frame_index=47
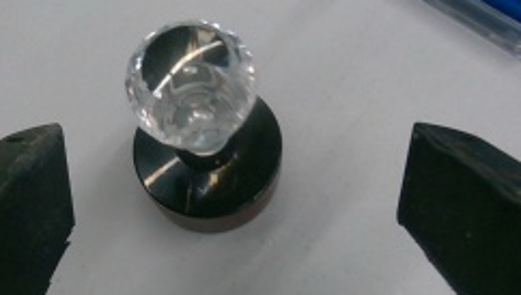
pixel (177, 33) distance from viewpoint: 123 millimetres
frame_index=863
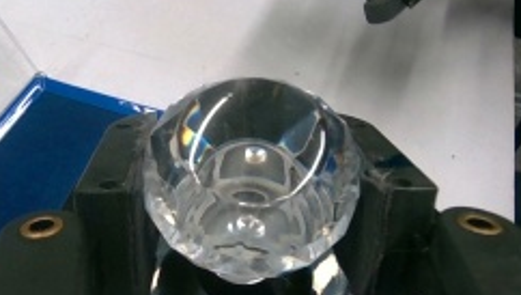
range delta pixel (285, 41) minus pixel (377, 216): 239 millimetres
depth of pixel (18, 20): 319 millimetres
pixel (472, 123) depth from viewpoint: 287 millimetres
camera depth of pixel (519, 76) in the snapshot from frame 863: 1353 millimetres
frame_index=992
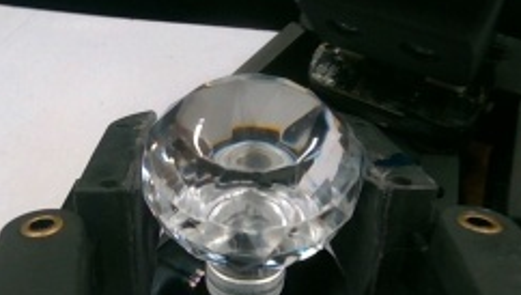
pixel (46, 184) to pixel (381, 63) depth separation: 141 millimetres
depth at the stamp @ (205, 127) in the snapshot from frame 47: 124 millimetres
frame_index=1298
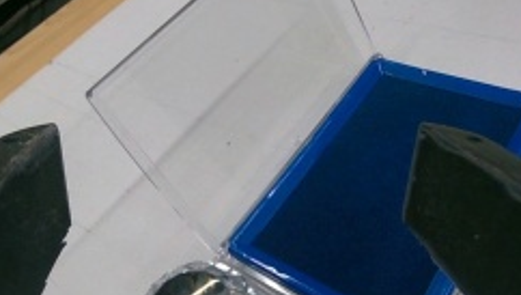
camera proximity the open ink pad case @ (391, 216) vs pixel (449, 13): the open ink pad case @ (391, 216)
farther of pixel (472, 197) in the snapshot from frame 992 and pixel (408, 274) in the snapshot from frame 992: pixel (472, 197) in the snapshot from frame 992
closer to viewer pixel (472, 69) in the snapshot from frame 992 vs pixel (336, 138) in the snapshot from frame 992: pixel (336, 138) in the snapshot from frame 992
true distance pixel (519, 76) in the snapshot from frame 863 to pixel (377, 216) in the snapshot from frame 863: 1451 millimetres
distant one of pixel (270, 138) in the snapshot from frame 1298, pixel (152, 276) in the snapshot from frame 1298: pixel (270, 138) in the snapshot from frame 1298
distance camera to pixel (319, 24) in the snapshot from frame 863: 339 millimetres
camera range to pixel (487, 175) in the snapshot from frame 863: 264 millimetres
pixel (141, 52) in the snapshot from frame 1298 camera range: 166 millimetres
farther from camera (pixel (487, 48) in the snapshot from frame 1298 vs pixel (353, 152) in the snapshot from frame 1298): pixel (487, 48) in the snapshot from frame 1298
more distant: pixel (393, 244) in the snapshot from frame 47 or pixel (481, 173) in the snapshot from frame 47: pixel (393, 244) in the snapshot from frame 47
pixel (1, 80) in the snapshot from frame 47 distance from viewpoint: 204 millimetres
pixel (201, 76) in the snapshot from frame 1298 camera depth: 202 millimetres
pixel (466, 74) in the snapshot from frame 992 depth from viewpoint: 115 millimetres
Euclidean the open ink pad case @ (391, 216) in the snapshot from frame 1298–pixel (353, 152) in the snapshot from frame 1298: 37 millimetres
